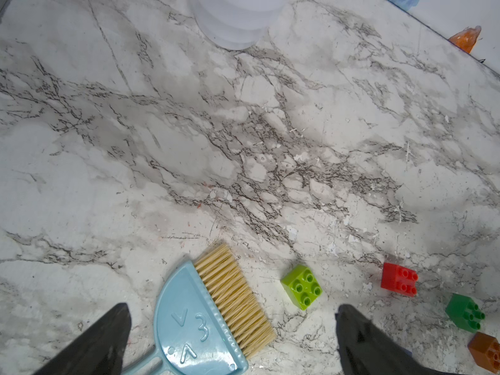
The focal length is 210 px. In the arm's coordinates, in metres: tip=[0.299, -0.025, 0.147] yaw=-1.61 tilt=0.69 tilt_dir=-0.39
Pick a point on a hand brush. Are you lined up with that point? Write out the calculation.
Hand brush: at (198, 326)
Where the gripper would land, going straight down: (197, 266)
Offset right in the picture ≈ 0.002 m
Offset up in the picture ≈ -0.055 m
Picture right, in the arm's axes = (cos(yaw), sin(yaw)) = (cos(-1.61), sin(-1.61)) = (-0.039, -0.999)
Picture up, in the arm's axes = (-sin(yaw), cos(yaw)) = (0.999, -0.039)
Move = offset right · picture right + offset up · picture up = 0.002 · (-0.039, -0.999) + (-0.055) · (0.999, -0.039) = (-0.055, 0.000) m
New position = tip + move = (0.299, -0.025) + (-0.055, 0.000) = (0.244, -0.025) m
Length of the move = √((-0.055)² + 0.000²) = 0.055 m
Lined up (within 0.02 m)? 0.055 ≥ 0.02, so no
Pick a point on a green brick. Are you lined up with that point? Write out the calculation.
Green brick: at (465, 311)
Where the gripper would land, going straight down: (197, 266)
Offset right in the picture ≈ 0.364 m
Offset up in the picture ≈ -0.069 m
Picture right, in the arm's axes = (cos(yaw), sin(yaw)) = (cos(-1.61), sin(-1.61)) = (-0.039, -0.999)
Picture up, in the arm's axes = (-sin(yaw), cos(yaw)) = (0.999, -0.039)
Move = offset right · picture right + offset up · picture up = 0.364 · (-0.039, -0.999) + (-0.069) · (0.999, -0.039) = (-0.083, -0.361) m
New position = tip + move = (0.299, -0.025) + (-0.083, -0.361) = (0.216, -0.386) m
Length of the move = √((-0.083)² + (-0.361)²) = 0.370 m
Lined up (within 0.02 m)? 0.370 ≥ 0.02, so no
